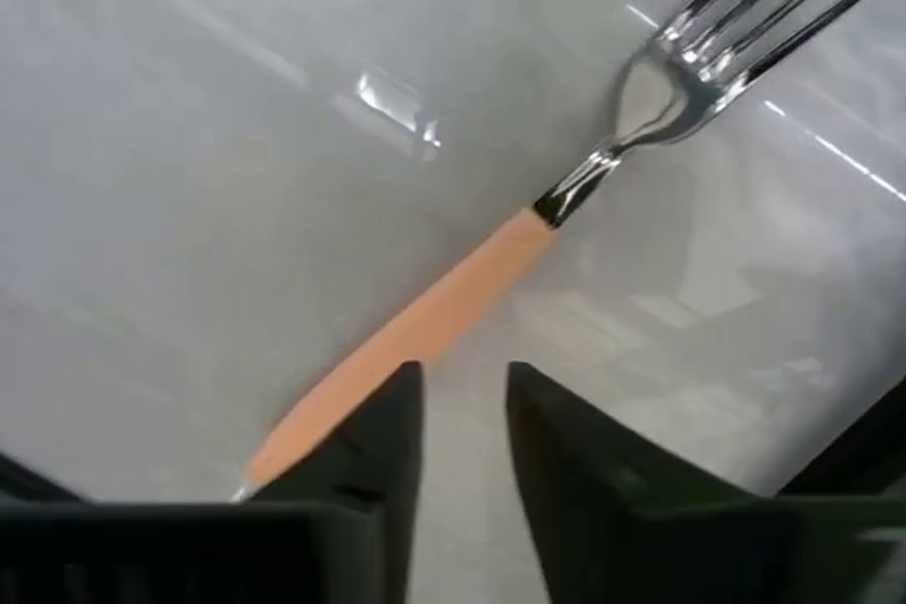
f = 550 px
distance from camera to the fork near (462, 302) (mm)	151
